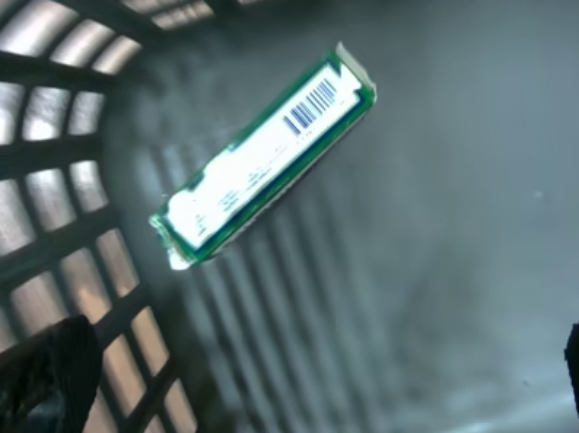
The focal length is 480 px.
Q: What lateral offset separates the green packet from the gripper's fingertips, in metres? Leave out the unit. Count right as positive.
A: -0.022
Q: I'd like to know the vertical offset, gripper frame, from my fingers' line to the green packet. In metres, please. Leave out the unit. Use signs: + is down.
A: -0.003
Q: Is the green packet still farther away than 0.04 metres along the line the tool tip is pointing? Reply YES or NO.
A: YES
